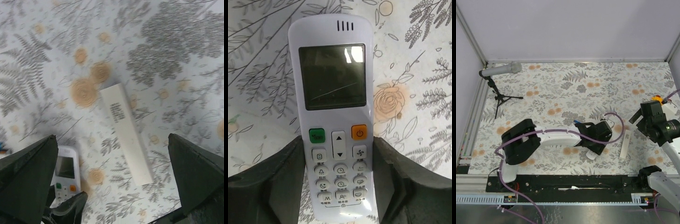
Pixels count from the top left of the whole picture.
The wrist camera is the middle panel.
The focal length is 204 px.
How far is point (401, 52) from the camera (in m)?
0.143
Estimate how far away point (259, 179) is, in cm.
7.3
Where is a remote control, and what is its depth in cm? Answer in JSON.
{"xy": [335, 95], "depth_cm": 11.8}
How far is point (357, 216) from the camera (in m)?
0.152
